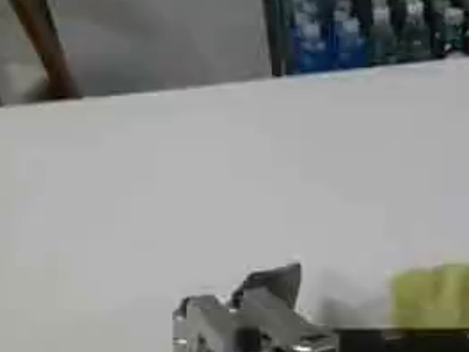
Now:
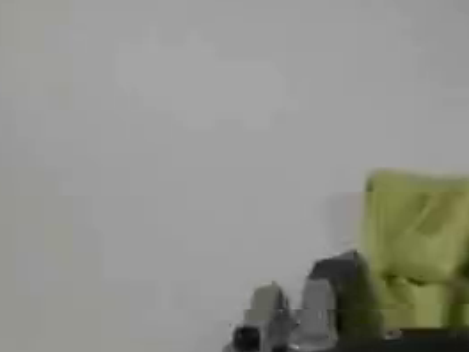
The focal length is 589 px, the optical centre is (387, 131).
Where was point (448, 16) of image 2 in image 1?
[370, 153]
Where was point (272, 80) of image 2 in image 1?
out of view
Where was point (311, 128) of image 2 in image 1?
out of view
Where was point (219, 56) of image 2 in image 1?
out of view
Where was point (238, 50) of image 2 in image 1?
out of view
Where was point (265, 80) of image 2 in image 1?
out of view
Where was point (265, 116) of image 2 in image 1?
out of view
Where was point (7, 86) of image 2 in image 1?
out of view
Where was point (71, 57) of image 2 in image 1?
out of view
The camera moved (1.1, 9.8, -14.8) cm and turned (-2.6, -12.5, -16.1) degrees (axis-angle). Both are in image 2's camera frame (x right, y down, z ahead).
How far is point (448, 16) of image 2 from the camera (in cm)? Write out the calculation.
Match in image 1: (370, 153)
Lens distortion: small
With the camera's turn undone = (370, 153) rotated by (2.6, 12.5, 16.1) degrees = (496, 139)
Shift in y = 139 - 16 = 123 px
Pixels from centre = 139 - 131 = 8 px
Depth = (focal length * move down - pixels from centre * move ahead) / shift = (589 * 9.8 - 8 * (-14.8)) / 123 = (5772.2 - (-118.4)) / 123 = 5890.6 / 123 = 47.9 cm
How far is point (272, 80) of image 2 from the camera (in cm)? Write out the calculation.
Match in image 1: out of view, so can't triangulate
Depth by eye: about 35.9 cm
